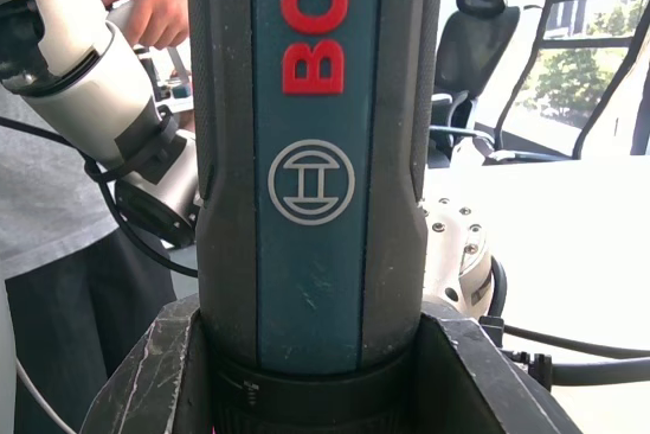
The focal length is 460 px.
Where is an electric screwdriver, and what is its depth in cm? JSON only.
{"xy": [314, 64], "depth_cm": 5.9}
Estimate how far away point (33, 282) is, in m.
0.535
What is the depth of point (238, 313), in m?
0.070
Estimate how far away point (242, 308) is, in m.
0.070
